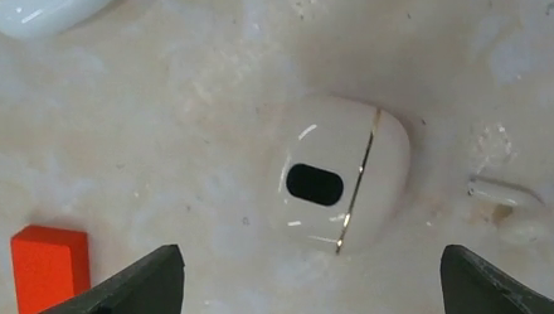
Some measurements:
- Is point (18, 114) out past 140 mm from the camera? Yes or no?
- Yes.
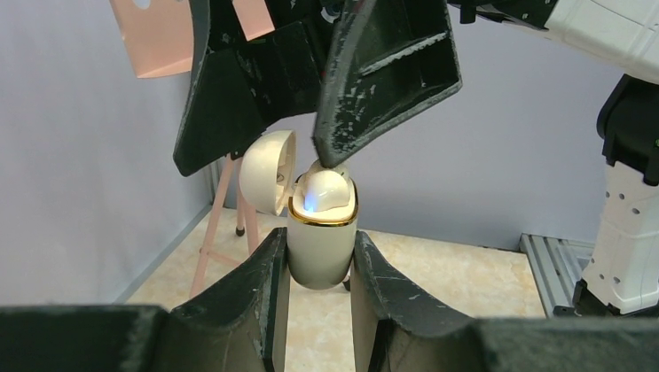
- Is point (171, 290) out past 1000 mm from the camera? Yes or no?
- No.
